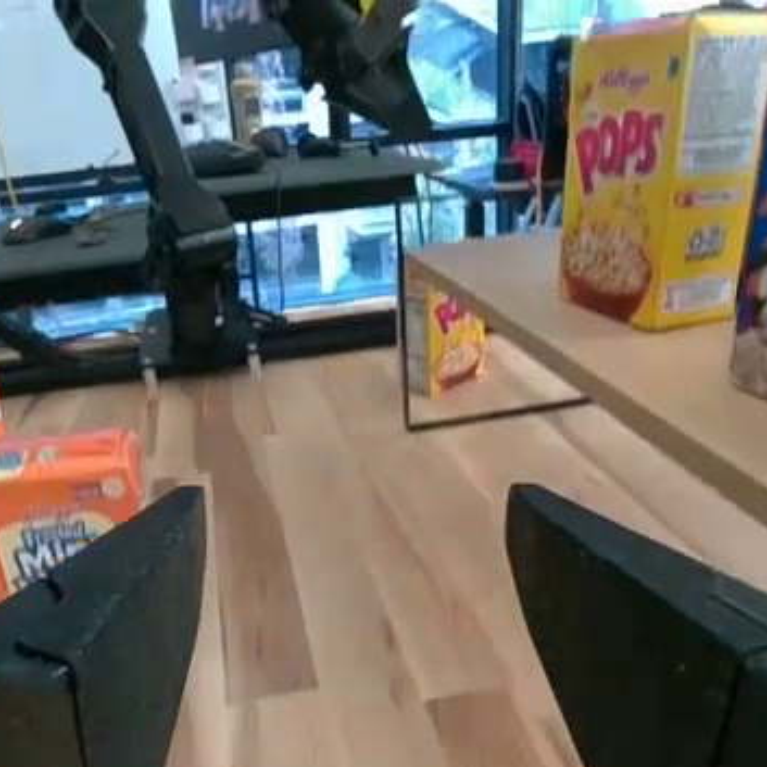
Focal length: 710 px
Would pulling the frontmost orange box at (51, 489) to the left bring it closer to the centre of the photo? no
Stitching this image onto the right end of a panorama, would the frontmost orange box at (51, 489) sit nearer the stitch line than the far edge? yes
